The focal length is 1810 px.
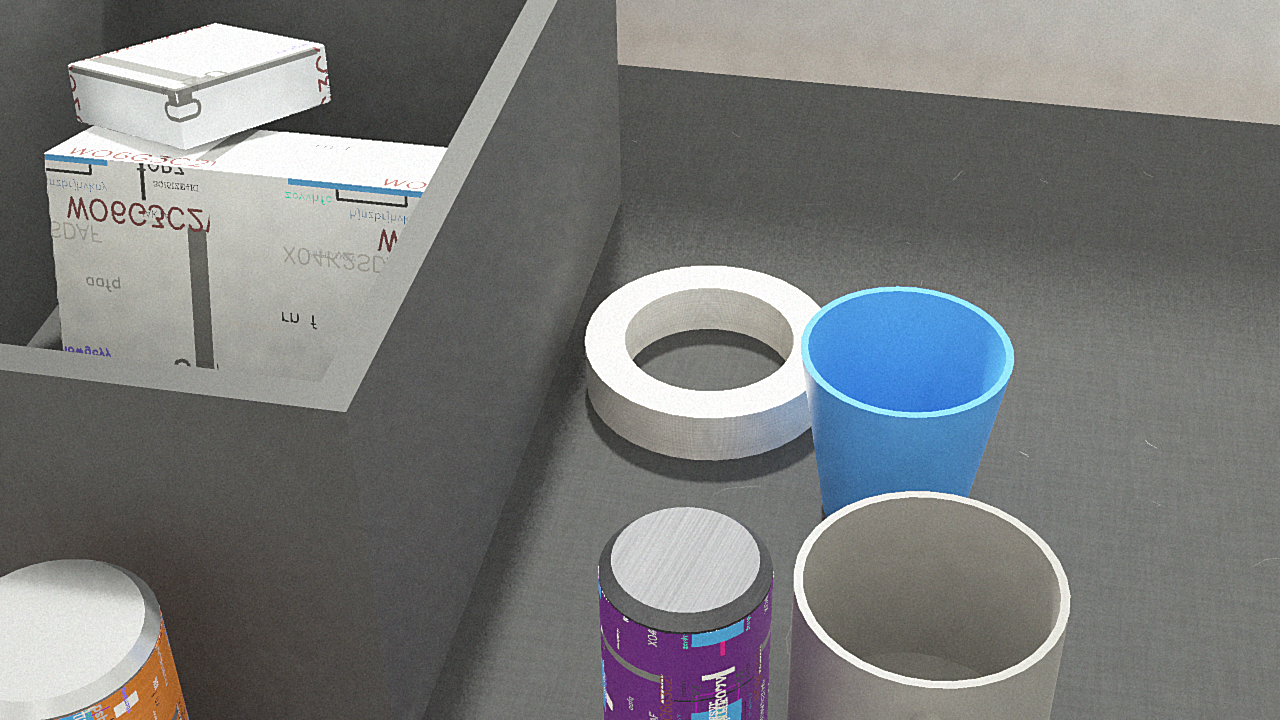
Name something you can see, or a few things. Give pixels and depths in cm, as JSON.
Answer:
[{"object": "cup", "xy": [901, 373], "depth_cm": 75.6}]

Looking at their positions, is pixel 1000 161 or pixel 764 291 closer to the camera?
pixel 764 291

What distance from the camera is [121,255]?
0.788m

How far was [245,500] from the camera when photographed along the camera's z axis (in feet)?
1.898

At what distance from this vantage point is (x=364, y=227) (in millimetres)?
760

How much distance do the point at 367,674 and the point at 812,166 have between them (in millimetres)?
444

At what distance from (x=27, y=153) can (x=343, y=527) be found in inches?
13.62

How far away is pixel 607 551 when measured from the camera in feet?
1.806

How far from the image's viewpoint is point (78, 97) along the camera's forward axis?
818 millimetres

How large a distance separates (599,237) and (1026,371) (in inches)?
8.62

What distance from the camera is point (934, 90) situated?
3.598ft

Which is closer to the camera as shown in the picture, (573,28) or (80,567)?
(80,567)

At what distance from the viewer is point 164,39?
847 mm

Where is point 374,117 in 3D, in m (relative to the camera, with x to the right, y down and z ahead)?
(-0.136, -0.124, 0.926)

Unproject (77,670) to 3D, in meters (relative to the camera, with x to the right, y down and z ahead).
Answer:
(-0.165, 0.091, 0.530)

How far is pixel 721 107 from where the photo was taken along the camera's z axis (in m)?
1.014

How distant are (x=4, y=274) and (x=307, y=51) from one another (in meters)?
0.171

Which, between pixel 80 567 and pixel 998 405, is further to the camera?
pixel 998 405
